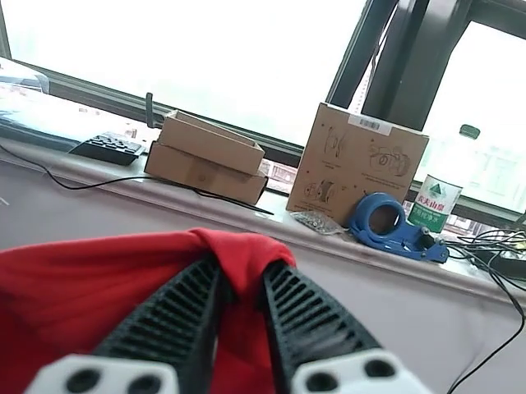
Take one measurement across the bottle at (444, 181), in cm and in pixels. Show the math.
Real size ≈ 19.2 cm
Opposite edges: (424, 226), (471, 125)
Size in the image = √((471 − 424)² + (226 − 125)²) = 111 px
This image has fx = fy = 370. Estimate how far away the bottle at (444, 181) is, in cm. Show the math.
Distance = focal length × real size ÷ size in the image = 370 × 19.2 ÷ 111 = 64.0 cm
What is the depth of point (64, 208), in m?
0.62
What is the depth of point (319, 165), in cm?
66.1
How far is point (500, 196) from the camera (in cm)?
97.8
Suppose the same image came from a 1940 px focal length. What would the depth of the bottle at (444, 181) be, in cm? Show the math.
Distance = focal length × real size ÷ size in the image = 1940 × 19.2 ÷ 111 = 335.6 cm
